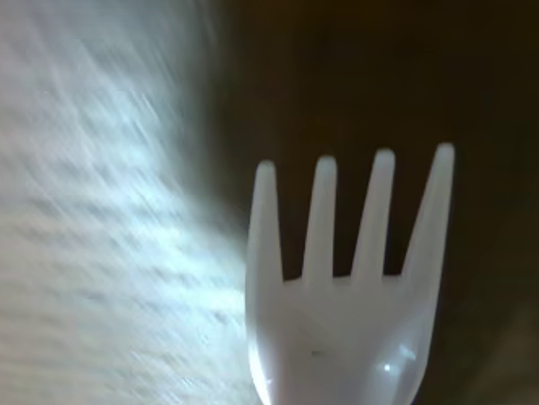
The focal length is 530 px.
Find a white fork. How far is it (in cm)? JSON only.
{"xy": [340, 329], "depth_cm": 7.4}
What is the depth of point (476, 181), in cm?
6.3
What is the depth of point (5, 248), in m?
0.072
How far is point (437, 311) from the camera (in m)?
0.077
